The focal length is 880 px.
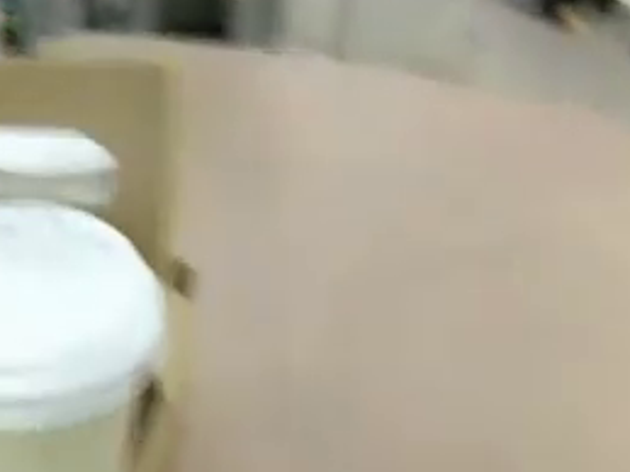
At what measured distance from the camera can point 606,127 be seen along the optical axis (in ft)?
2.89

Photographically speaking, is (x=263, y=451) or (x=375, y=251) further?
(x=375, y=251)

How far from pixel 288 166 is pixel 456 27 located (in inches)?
131.60

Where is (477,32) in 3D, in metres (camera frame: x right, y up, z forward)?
(0.735, 0.900, 3.847)

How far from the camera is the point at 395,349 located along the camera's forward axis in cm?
52.5

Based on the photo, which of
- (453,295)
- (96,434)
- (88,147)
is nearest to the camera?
(96,434)

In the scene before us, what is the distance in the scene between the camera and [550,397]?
0.51 m

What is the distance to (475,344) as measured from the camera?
1.771 ft

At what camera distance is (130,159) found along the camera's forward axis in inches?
10.89

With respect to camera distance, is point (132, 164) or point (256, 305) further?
point (256, 305)

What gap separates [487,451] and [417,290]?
141 mm

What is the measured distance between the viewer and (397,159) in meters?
0.73

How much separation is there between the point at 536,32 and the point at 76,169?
13.119ft

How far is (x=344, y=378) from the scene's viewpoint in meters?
0.49

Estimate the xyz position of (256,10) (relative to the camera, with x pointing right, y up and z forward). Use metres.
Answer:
(-0.129, 0.563, 2.182)

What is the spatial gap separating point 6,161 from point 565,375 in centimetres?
37.4

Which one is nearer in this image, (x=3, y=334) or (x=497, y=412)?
(x=3, y=334)

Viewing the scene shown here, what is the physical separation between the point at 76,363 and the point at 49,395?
0.036 feet

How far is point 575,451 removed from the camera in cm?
47.5

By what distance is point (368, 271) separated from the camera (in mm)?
588

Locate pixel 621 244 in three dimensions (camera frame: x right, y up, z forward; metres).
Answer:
(0.244, 0.000, 0.681)

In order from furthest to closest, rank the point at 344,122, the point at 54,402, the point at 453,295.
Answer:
the point at 344,122 → the point at 453,295 → the point at 54,402

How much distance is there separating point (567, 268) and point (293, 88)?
31.9 cm
